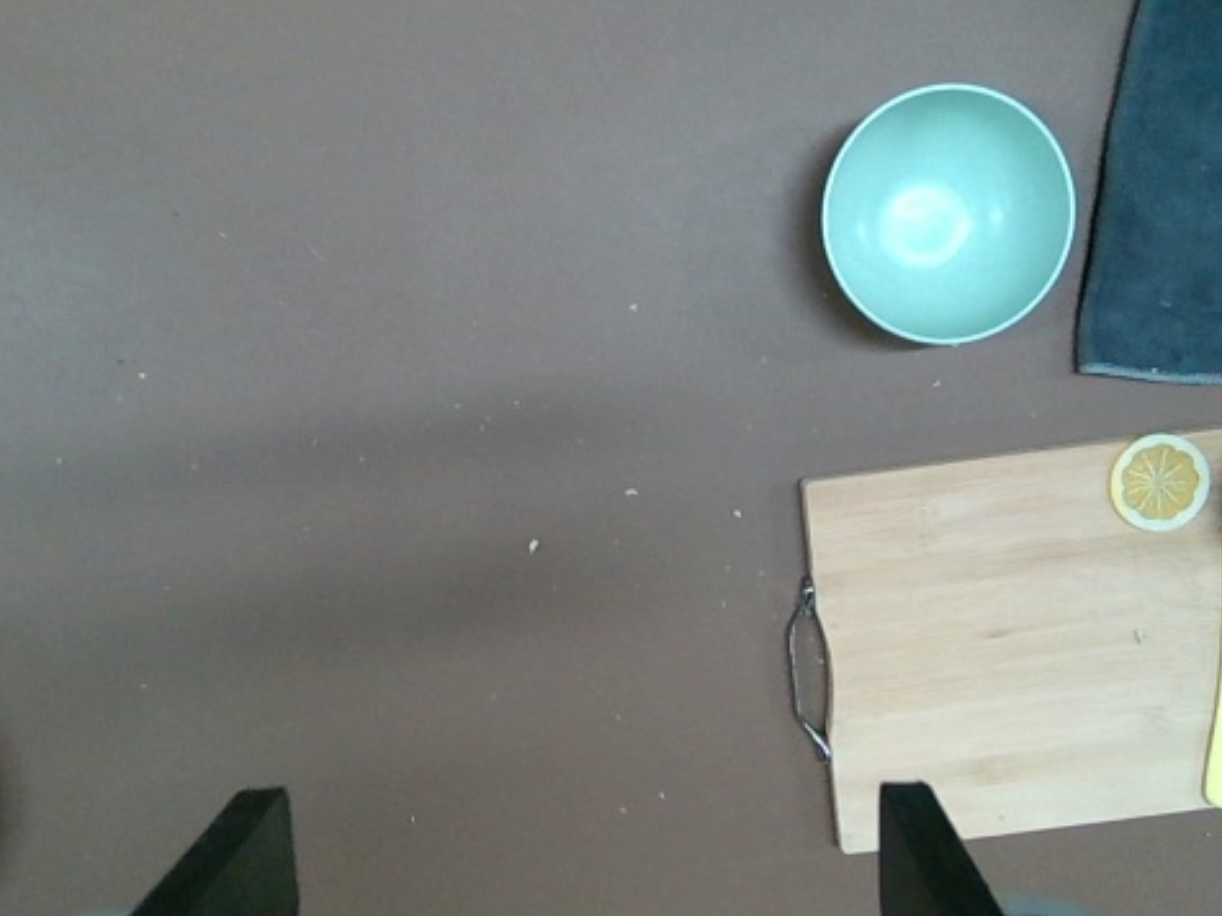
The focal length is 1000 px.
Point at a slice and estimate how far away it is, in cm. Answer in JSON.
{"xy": [1158, 474], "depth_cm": 57.7}
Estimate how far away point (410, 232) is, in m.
0.567
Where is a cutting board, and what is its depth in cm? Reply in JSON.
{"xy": [1022, 641], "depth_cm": 59.4}
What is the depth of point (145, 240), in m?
0.566
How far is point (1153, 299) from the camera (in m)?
0.573
